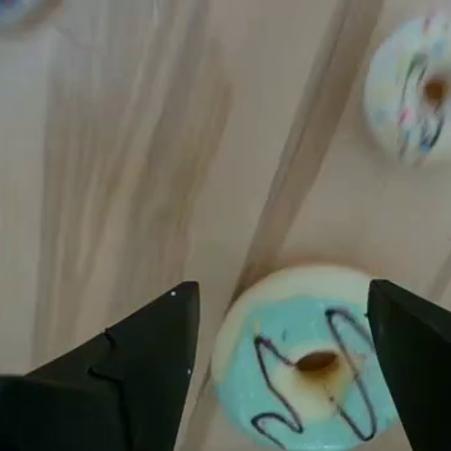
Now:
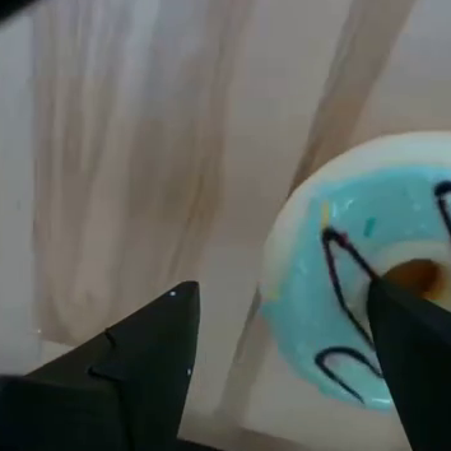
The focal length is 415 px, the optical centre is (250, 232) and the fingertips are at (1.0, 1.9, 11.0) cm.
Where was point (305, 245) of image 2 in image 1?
[242, 345]
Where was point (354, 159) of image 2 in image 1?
[273, 284]
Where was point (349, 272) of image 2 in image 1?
[272, 364]
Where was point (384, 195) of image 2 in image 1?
[293, 314]
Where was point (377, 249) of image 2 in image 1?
[290, 347]
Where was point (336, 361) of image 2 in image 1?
[266, 422]
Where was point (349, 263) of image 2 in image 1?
[272, 357]
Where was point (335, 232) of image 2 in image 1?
[263, 339]
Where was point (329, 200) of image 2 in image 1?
[258, 317]
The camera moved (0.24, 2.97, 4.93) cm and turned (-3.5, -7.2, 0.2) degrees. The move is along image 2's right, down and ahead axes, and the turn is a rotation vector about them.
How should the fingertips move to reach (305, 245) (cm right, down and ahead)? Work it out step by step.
In image 1: (242, 345)
Lens distortion: small
Without the rotation = (242, 345) rotated by (3.5, 7.2, -0.2) degrees = (294, 319)
Parallax in y = 319 − 245 = 74 px
Pixels from centre = 319 − 232 = 87 px
Depth = (focal length × move down − pixels from centre × move ahead) ÷ parallax = (415 × 2.97 − 87 × 4.93) ÷ 74 = (1232.55 − 428.91) ÷ 74 = 803.64 ÷ 74 = 10.9 cm
Right of the camera = (x − centre x) × depth ÷ focal length = (305 − 250) × 10.9 ÷ 415 = 1.4 cm
Down from the camera = (y − centre y) × depth ÷ focal length = (245 − 232) × 10.9 ÷ 415 = 0.3 cm
Offset = (right, down, depth) − fingertips = (1.4, 0.3, 10.9) − (1.0, 1.9, 11.0) = (0.4, -1.6, -0.1) cm
Between the fingers? maybe
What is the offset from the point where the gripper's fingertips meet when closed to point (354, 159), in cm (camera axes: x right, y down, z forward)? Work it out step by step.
In image 1: (273, 284)
Lens distortion: small
Without the rotation = (273, 284) rotated by (3.5, 7.2, -0.2) degrees = (326, 259)
Parallax in y = 259 − 159 = 100 px
Pixels from centre = 259 − 232 = 27 px
Depth = (focal length × move down − pixels from centre × move ahead) ÷ parallax = (415 × 2.97 − 27 × 4.93) ÷ 100 = (1232.55 − 133.11) ÷ 100 = 1099.44 ÷ 100 = 11.0 cm
Right of the camera = (x − centre x) × depth ÷ focal length = (354 − 250) × 11.0 ÷ 415 = 2.8 cm
Down from the camera = (y − centre y) × depth ÷ focal length = (159 − 232) × 11.0 ÷ 415 = -1.9 cm
Offset = (right, down, depth) − fingertips = (2.8, -1.9, 11.0) − (1.0, 1.9, 11.0) = (1.8, -3.8, 0.0) cm
Between the fingers? no
